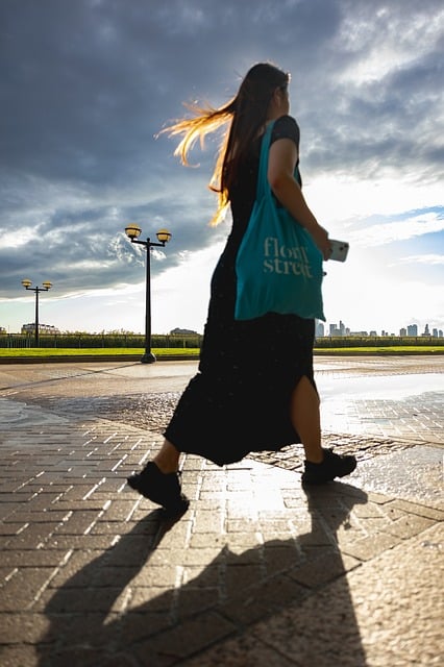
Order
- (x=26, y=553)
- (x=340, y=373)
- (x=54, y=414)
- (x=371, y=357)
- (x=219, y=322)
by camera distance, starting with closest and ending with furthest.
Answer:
(x=26, y=553) → (x=219, y=322) → (x=54, y=414) → (x=340, y=373) → (x=371, y=357)

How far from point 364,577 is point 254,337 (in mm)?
1040

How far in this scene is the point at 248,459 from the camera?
3.38m

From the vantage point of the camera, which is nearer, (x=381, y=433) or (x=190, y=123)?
(x=190, y=123)

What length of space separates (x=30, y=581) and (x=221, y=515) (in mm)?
858

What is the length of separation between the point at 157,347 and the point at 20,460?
30995 millimetres

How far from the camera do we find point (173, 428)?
7.72 feet

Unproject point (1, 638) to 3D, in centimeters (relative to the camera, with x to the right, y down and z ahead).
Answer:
(-60, 82, 142)

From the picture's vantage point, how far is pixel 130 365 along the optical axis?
1593 cm

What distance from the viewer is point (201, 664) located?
129cm

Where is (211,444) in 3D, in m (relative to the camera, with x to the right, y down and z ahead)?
(-0.05, 0.49, 2.31)

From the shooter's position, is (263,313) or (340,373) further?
(340,373)

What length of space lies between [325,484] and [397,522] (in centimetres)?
61

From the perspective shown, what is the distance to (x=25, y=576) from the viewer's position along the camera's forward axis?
1768 mm

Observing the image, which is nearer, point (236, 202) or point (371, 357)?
point (236, 202)

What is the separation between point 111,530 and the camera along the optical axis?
2.15m

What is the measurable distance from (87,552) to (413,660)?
3.81ft

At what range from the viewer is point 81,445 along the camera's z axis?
3.89 meters

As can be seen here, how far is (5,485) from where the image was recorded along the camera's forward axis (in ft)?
9.35

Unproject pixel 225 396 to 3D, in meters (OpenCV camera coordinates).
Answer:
(0.02, 0.28, 2.31)

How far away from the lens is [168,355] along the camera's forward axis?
2036 centimetres

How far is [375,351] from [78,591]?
2426 cm

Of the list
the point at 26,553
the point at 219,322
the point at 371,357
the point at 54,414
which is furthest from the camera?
the point at 371,357
